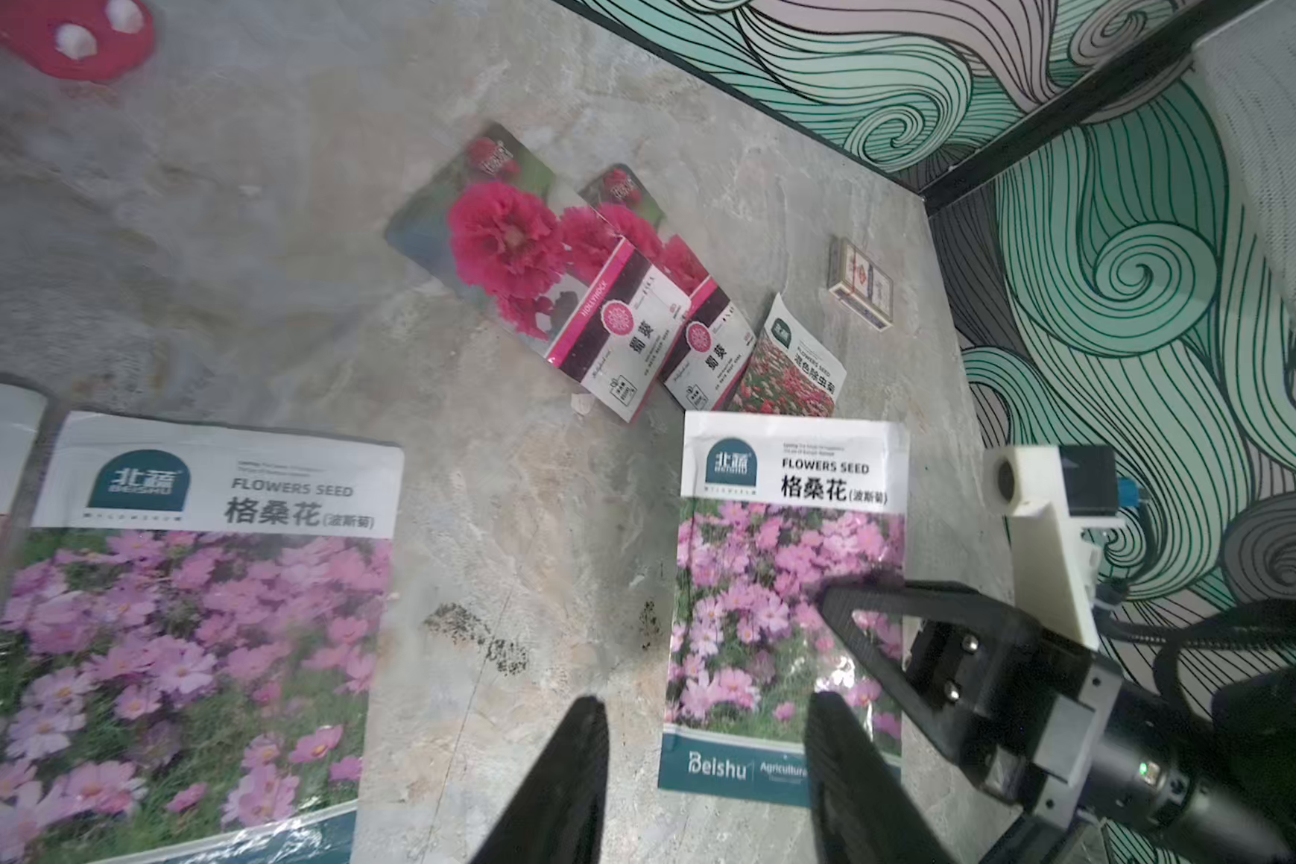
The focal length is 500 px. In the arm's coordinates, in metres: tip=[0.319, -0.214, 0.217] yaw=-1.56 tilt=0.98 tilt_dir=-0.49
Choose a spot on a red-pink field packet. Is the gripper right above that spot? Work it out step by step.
Red-pink field packet: pixel (791, 373)
Going straight down, the gripper lands at: (467, 652)
Error right in the picture ≈ 0.241 m
Error up in the picture ≈ 0.209 m
Picture right, in the arm's axes = (cos(yaw), sin(yaw)) = (cos(-1.56), sin(-1.56)) = (0.011, -1.000)
Picture up, in the arm's axes = (-sin(yaw), cos(yaw)) = (1.000, 0.011)
Move = error right * picture right + error up * picture up = 0.241 * (0.011, -1.000) + 0.209 * (1.000, 0.011) = (0.212, -0.239) m
Goal = tip + move = (0.319, -0.214) + (0.212, -0.239) = (0.531, -0.453) m
Distance to move = sqrt(0.212^2 + (-0.239)^2) = 0.319 m
Lined up (within 0.02 m)? 0.319 >= 0.02, so no
